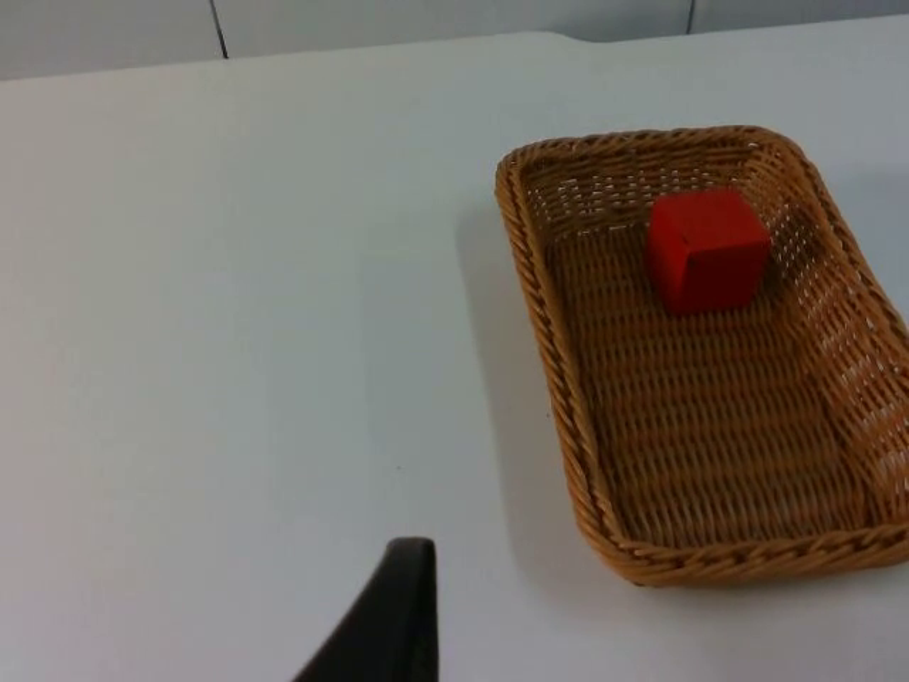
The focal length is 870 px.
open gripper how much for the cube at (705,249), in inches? 2.7 in
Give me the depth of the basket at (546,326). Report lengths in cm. 44.6 cm
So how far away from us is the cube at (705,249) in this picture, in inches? 18.6 in
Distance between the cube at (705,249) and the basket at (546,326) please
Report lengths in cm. 10.2 cm
